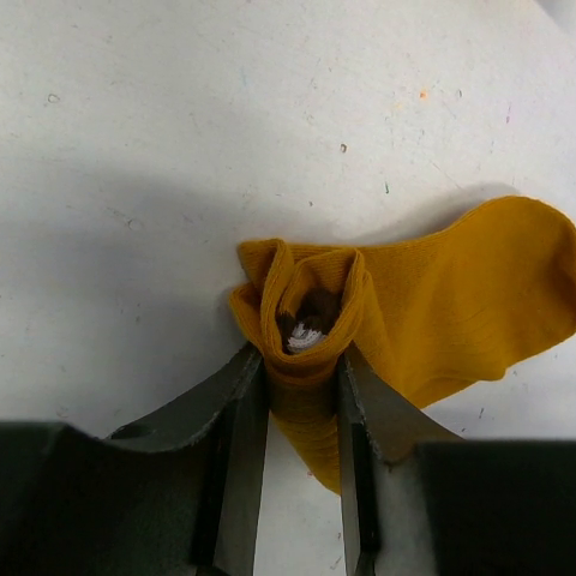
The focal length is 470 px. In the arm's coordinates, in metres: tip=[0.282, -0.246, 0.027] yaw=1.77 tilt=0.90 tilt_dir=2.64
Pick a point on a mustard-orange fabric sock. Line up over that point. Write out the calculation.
Mustard-orange fabric sock: pixel (447, 306)
Going straight down, the gripper lands at: (304, 346)
Error right in the picture ≈ 0.073 m
Error up in the picture ≈ 0.002 m
Picture right, in the arm's axes = (cos(yaw), sin(yaw)) = (cos(1.77), sin(1.77)) = (-0.198, 0.980)
Picture up, in the arm's axes = (-sin(yaw), cos(yaw)) = (-0.980, -0.198)
Move = error right × picture right + error up × picture up = 0.073 × (-0.198, 0.980) + 0.002 × (-0.980, -0.198) = (-0.016, 0.071) m
Target = tip + move = (0.282, -0.246) + (-0.016, 0.071) = (0.266, -0.175) m
Length of the move = √((-0.016)² + 0.071²) = 0.073 m
Lined up already (within 0.02 m)? 0.073 ≥ 0.02, so no
